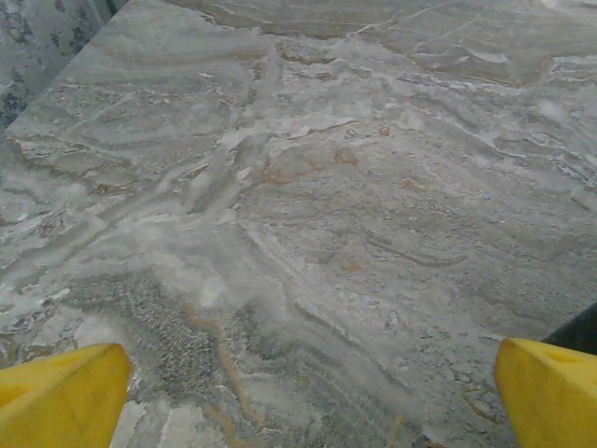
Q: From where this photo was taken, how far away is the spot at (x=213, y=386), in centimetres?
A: 14.5cm
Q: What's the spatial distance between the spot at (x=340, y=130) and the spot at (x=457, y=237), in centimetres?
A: 10.0cm
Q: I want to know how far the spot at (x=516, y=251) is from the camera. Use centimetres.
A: 17.5cm
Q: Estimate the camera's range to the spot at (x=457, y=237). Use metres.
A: 0.181m
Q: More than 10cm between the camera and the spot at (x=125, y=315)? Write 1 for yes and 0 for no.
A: 1
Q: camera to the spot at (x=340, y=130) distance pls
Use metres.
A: 0.234m
